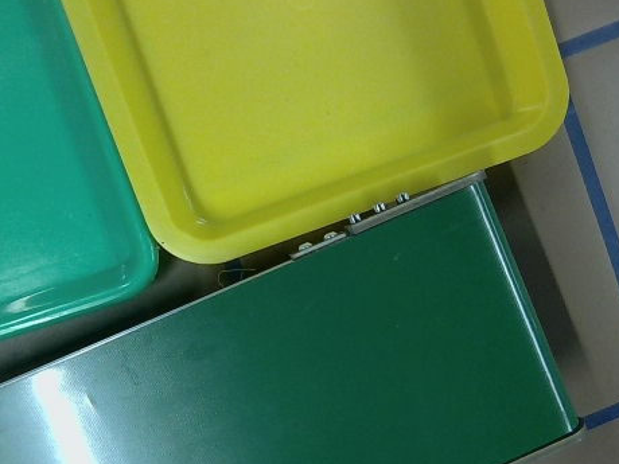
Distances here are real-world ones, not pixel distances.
Distance of the spot at pixel x=222, y=24 relative to the spot at pixel x=423, y=240? Roughly is fine. about 0.18 m
What depth would a depth sensor at the camera report for the spot at pixel x=222, y=24? Roughly is fine. about 0.39 m
Please tell me the depth of the spot at pixel x=67, y=432 as seen from the camera. Roughly is fine. about 0.33 m
How far is the spot at pixel x=23, y=448 from me, looking through this camera? Roughly is fine. about 0.33 m
Let me know the depth of the spot at pixel x=74, y=324. Roughly is fine. about 0.40 m
